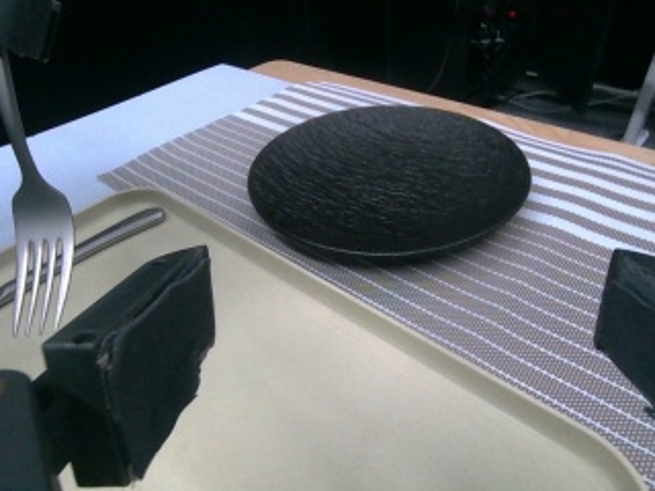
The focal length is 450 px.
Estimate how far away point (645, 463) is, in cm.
18.6
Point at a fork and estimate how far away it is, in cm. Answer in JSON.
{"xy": [41, 209], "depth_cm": 18.8}
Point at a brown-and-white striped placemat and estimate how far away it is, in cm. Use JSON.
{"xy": [500, 301], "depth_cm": 25.7}
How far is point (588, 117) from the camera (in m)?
1.77
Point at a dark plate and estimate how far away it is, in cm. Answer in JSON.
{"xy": [385, 181], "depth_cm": 34.4}
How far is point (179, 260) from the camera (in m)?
0.08
